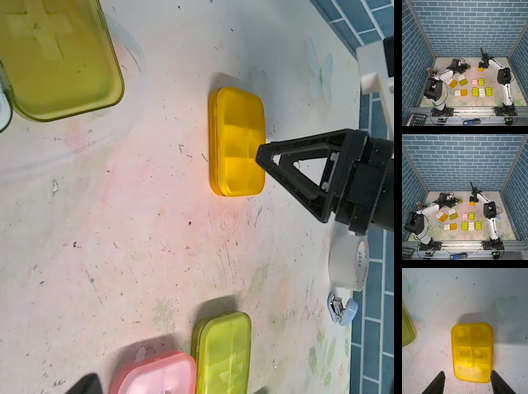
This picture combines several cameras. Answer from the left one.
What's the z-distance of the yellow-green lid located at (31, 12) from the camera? 200mm
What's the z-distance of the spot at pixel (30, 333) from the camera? 206mm
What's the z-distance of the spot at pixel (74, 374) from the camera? 225mm
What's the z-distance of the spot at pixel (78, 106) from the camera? 219mm
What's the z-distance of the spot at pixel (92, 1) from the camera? 222mm
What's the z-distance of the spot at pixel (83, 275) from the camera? 227mm
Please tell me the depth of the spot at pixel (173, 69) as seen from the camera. 274mm
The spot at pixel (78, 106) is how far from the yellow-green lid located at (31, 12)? 52mm
